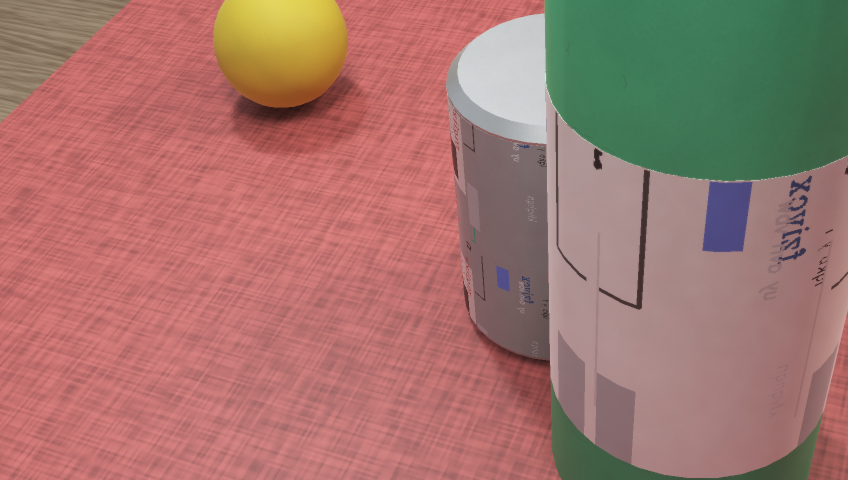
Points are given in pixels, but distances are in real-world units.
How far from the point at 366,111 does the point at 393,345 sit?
0.15 metres

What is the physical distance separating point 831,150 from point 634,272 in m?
0.06

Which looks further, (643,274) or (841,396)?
(841,396)

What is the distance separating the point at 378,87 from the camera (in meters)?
0.58

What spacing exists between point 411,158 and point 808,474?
231mm

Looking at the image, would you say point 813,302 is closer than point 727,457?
Yes

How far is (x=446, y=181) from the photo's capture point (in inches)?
20.38

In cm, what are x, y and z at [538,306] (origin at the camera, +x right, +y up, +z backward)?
(4.1, -2.4, -41.1)

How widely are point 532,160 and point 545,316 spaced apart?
0.07 m

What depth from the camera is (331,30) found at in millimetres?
536

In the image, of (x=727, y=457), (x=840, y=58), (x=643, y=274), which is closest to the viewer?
(x=840, y=58)

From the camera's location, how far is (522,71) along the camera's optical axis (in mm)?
384

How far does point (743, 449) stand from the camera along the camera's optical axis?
0.34 meters

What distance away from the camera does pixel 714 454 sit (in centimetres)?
33.6

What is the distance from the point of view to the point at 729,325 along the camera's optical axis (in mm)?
299

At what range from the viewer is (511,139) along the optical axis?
0.36 m

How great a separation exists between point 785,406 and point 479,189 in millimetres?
122

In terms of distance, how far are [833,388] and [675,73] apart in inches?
8.17

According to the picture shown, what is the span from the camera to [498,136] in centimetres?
36.7

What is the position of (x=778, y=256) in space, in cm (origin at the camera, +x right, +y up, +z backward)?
(8.7, -0.4, -28.3)

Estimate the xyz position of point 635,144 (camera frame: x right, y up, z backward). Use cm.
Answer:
(4.9, 2.2, -27.0)

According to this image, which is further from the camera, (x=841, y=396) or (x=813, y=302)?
(x=841, y=396)

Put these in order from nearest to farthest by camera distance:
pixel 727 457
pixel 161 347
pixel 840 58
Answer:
pixel 840 58
pixel 727 457
pixel 161 347
